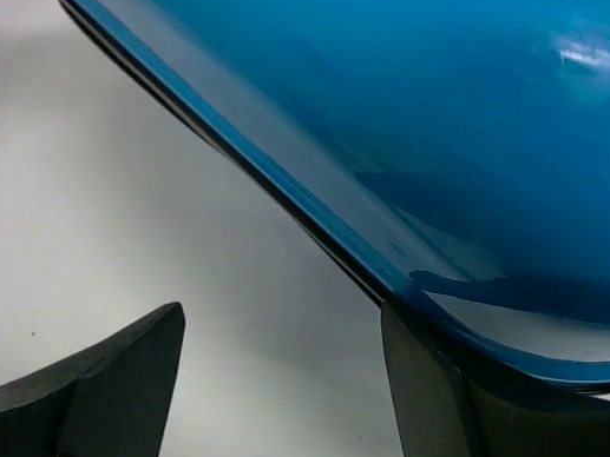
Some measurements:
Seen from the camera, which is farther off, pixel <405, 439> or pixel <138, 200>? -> Pixel <138, 200>.
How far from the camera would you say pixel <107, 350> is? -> 0.097m.
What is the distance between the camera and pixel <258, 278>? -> 0.300m.
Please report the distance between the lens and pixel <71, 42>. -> 0.442m.
